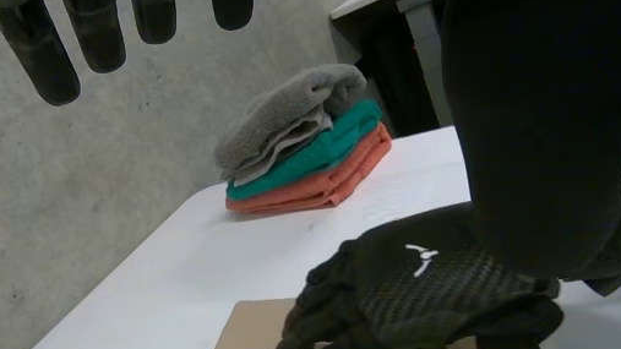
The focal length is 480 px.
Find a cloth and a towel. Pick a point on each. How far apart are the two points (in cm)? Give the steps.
Cloth: pixel (325, 189), depth ≈ 63.9 cm
Towel: pixel (331, 148), depth ≈ 64.6 cm
Offset across the image ≈ 5.5 cm
Depth offset = 64.6 − 63.9 = 0.7 cm
Straight-line distance = √(offset across the image² + depth offset²) = √(5.5² + 0.7²) = 5.5 cm
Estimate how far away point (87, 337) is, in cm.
65.6
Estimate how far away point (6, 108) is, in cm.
73.8
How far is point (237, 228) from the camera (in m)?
0.74
